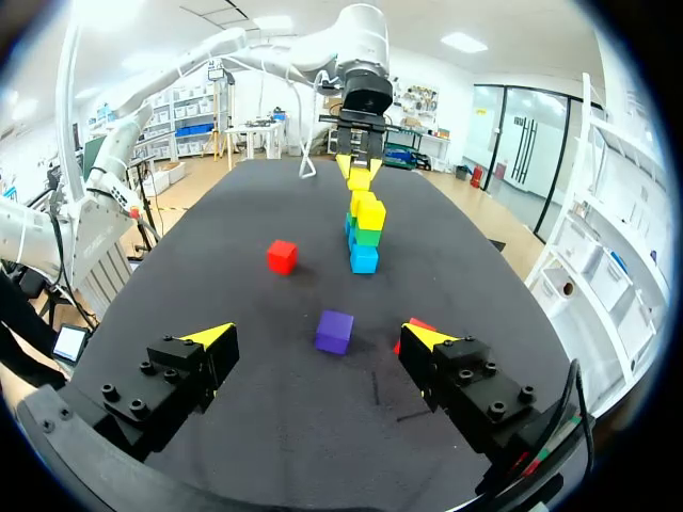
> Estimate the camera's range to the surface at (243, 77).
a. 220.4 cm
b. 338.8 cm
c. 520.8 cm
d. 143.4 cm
b
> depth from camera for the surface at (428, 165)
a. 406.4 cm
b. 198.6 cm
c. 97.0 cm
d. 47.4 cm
a
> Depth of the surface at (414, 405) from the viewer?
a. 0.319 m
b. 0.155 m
b
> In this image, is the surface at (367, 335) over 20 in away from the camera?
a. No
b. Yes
a
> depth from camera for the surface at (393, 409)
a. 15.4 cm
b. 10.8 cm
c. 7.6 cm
a
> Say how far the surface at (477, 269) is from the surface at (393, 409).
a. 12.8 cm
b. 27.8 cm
b
